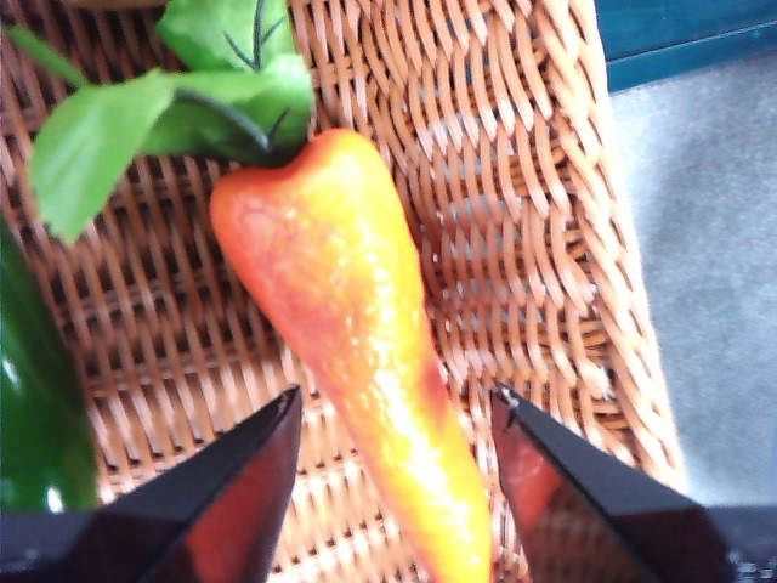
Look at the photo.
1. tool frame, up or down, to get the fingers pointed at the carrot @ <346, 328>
up
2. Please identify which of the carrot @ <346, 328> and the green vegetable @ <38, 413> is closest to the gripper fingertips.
carrot
